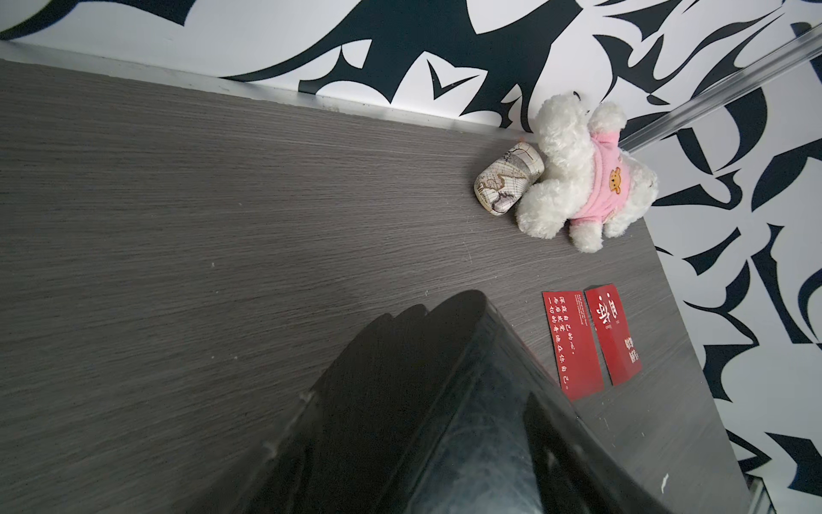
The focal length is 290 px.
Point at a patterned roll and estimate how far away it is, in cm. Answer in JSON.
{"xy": [501, 184], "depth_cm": 40.6}
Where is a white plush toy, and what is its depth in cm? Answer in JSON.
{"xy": [597, 188], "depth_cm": 44.9}
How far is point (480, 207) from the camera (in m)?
0.42
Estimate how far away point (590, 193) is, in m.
0.45
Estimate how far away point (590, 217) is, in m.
0.48
